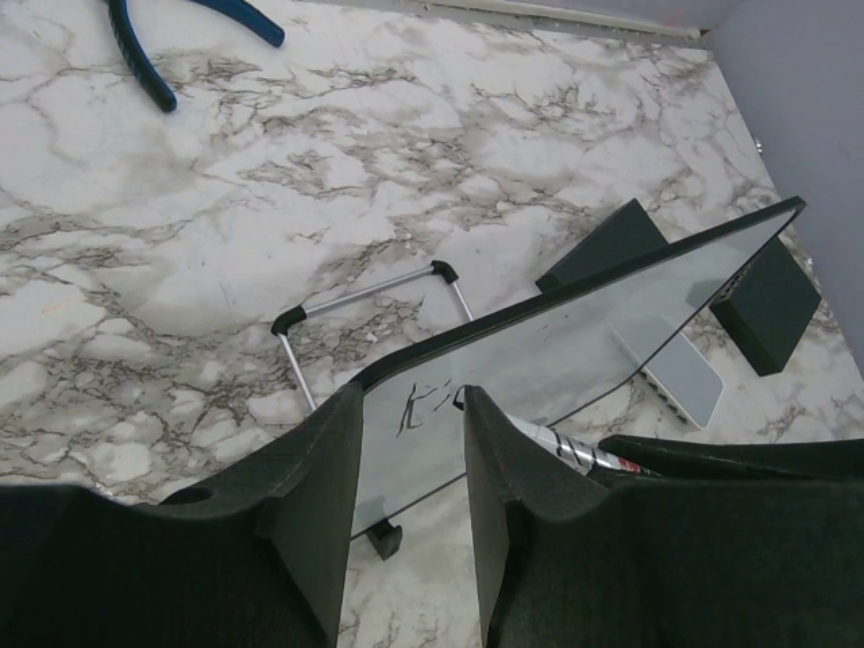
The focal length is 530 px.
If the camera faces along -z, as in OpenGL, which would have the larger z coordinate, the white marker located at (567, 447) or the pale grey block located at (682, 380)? the white marker
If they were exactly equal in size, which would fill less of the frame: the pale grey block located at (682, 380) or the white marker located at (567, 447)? the pale grey block
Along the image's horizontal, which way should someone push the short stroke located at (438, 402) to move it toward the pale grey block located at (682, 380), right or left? right
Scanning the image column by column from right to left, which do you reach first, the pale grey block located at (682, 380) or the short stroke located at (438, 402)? the pale grey block
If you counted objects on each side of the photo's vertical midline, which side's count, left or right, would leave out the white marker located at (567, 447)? left
